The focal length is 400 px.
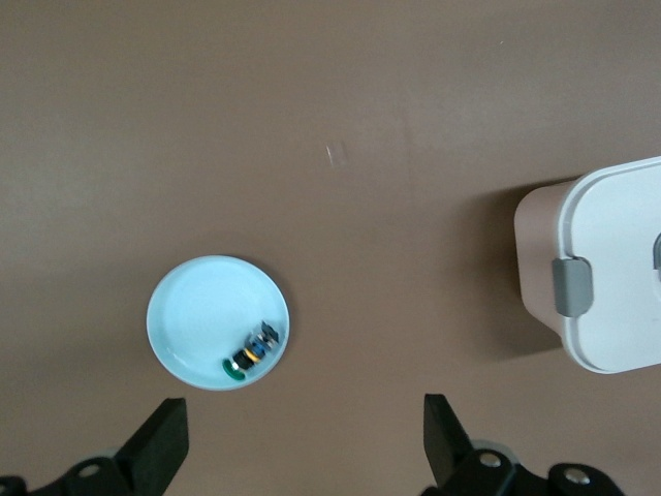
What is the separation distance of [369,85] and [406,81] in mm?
50

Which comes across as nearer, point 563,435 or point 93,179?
point 93,179

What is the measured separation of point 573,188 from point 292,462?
524 mm

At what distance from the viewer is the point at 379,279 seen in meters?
0.564

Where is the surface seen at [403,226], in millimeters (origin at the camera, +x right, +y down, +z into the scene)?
(96, -35, 555)

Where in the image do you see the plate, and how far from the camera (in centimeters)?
(195, 310), 54.1 centimeters

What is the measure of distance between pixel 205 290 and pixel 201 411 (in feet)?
0.584

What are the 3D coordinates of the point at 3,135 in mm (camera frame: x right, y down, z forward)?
(-403, -142, 485)

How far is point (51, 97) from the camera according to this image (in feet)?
1.586

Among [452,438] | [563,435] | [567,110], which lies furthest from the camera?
[563,435]

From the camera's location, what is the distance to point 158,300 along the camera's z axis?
0.523m

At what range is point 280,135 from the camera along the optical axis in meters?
0.518

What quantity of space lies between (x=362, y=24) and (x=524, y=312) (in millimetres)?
463

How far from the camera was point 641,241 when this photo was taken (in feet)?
1.401

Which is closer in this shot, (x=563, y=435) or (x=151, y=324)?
(x=151, y=324)

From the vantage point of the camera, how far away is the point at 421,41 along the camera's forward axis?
519 mm

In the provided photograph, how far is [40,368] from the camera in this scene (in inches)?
20.99

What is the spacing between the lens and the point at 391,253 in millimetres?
560
